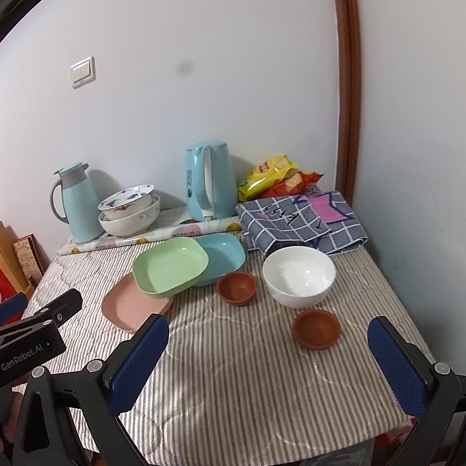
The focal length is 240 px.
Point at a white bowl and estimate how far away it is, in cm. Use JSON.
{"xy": [298, 274], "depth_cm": 43.5}
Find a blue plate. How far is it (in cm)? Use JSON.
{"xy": [224, 250], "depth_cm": 52.0}
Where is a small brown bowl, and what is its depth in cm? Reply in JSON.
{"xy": [315, 329], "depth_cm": 34.2}
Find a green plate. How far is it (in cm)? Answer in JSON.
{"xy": [173, 265], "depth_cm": 44.2}
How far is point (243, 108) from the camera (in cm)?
59.9
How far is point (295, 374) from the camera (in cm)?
30.4
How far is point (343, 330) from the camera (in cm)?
35.6
